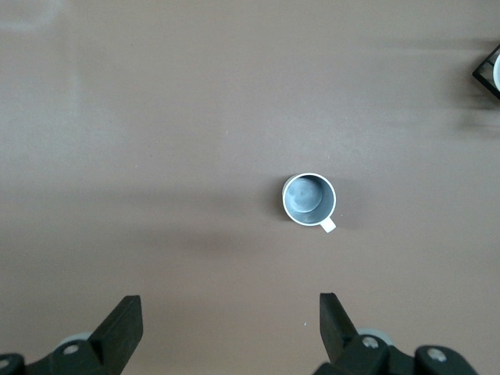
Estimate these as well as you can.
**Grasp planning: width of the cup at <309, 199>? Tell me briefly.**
Width-wise, the cup at <309, 199> comes in at 0.096 meters.

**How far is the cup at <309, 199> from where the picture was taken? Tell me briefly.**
The camera sees the cup at <309, 199> at a depth of 0.571 meters.

